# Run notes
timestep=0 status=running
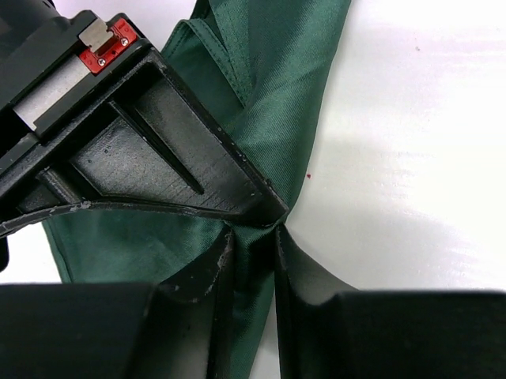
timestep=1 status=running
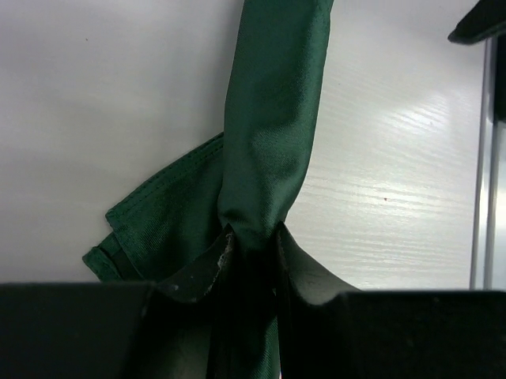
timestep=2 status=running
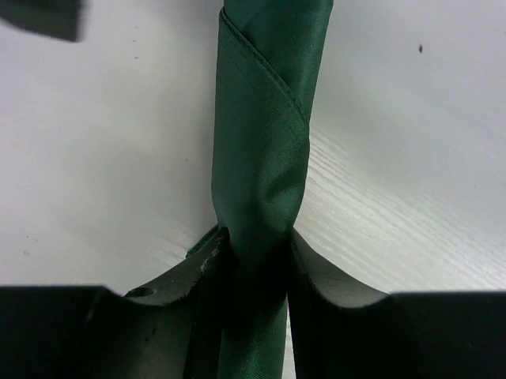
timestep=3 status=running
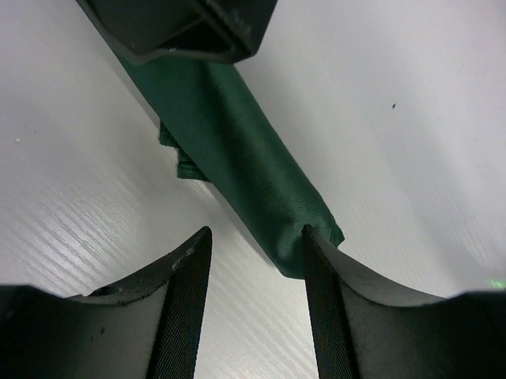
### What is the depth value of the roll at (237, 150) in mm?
148 millimeters.

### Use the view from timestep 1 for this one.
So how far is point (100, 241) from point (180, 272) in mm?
61 millimeters.

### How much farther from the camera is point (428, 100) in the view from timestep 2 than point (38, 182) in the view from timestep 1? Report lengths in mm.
25 millimeters.

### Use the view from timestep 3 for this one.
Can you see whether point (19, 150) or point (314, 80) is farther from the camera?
Point (314, 80).

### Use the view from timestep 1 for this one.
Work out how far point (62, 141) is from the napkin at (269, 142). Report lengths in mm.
87 millimeters.

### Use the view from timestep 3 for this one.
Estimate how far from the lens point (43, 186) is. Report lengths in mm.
144 millimeters.

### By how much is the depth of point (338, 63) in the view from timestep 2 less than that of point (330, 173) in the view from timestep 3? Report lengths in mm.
52 millimeters.

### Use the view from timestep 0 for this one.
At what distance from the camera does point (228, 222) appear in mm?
136 millimeters.

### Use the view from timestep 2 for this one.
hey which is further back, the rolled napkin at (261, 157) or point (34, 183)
Point (34, 183).

